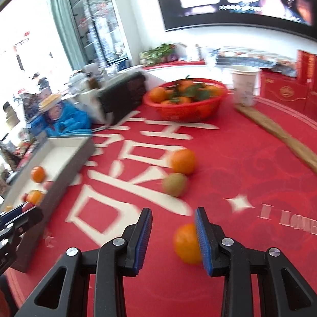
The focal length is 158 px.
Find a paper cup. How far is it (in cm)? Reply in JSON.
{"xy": [244, 85], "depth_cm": 26.1}
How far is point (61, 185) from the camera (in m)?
0.21
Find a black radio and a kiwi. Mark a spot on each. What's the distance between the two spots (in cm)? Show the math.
Black radio: pixel (120, 99), depth ≈ 32.8 cm
Kiwi: pixel (175, 185), depth ≈ 17.1 cm
Offset across the image ≈ 22.3 cm
Depth offset = 32.8 − 17.1 = 15.7 cm
Straight-line distance = √(offset across the image² + depth offset²) = √(22.3² + 15.7²) = 27.3 cm
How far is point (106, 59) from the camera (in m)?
1.69
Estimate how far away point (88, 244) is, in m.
0.16
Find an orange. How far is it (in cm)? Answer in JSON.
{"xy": [186, 243], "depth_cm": 10.5}
